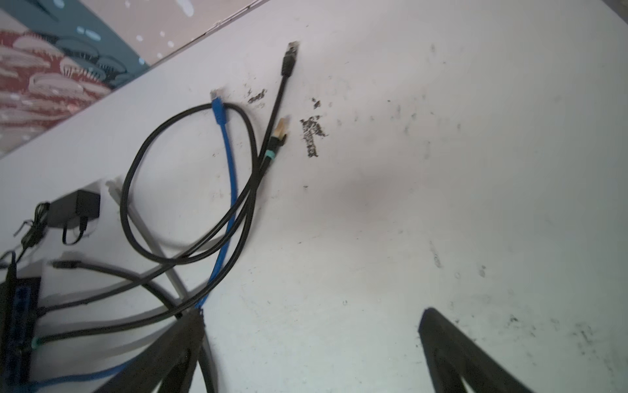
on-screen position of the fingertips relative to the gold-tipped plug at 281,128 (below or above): below
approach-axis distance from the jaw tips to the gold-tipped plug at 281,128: 18.3 cm
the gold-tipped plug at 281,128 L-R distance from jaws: 3.1 cm to the left
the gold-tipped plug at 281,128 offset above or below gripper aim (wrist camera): 3.9 cm up
